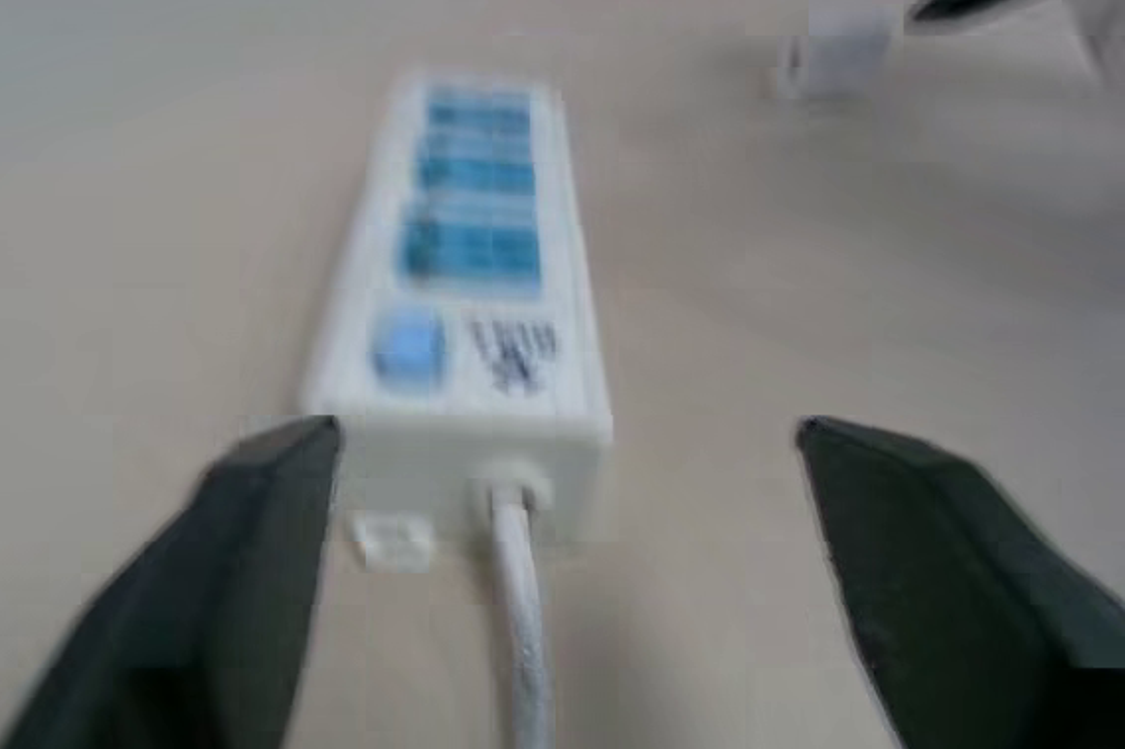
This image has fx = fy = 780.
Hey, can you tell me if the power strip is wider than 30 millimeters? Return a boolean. True
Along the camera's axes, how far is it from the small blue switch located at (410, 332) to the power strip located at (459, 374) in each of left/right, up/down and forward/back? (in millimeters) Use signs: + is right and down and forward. 10, 8, -4
